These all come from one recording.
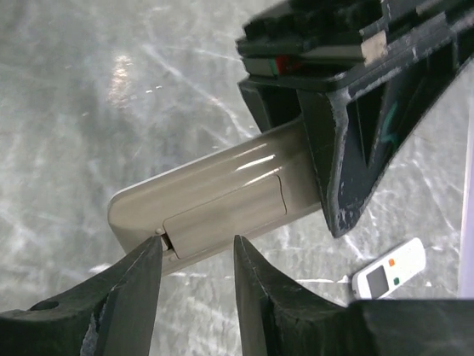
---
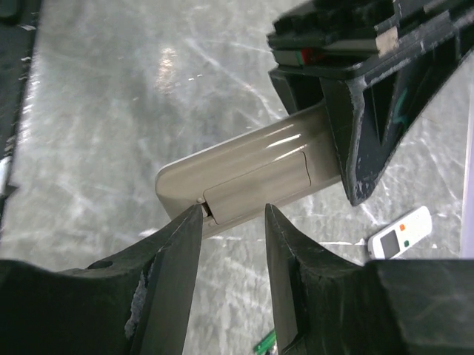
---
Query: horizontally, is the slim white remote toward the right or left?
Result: Right
